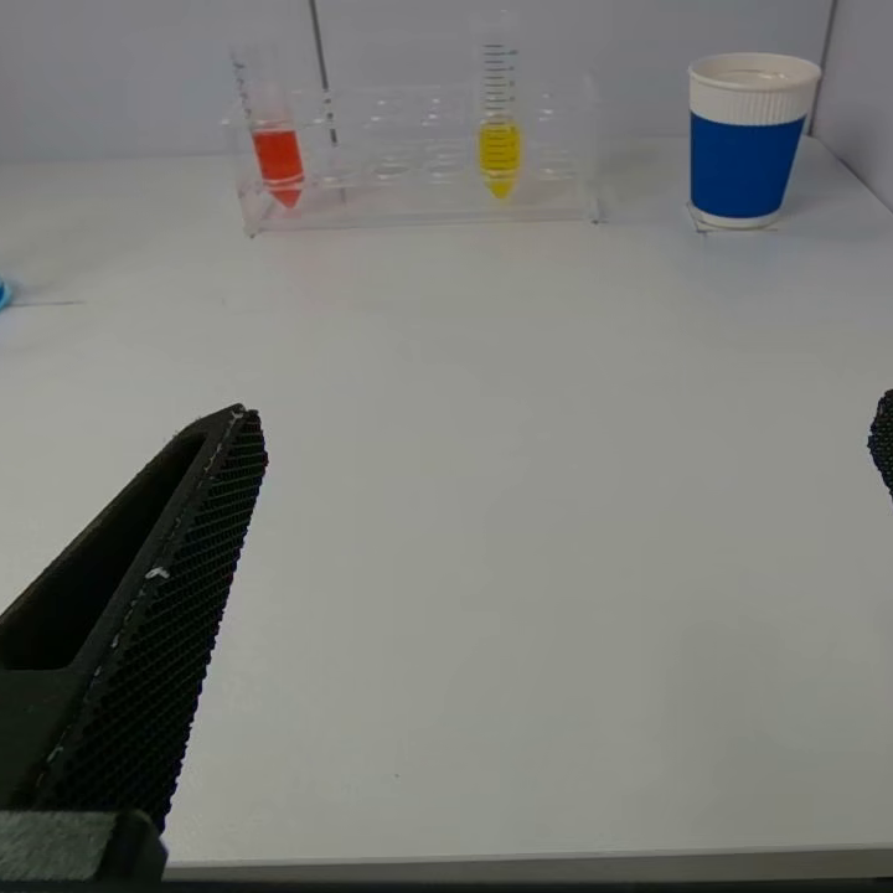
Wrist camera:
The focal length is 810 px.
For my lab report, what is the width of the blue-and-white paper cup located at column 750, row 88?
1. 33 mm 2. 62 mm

2.

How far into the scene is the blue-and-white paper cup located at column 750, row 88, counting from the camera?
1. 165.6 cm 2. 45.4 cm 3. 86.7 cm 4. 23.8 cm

2.

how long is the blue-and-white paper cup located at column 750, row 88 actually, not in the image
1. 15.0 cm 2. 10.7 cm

2.

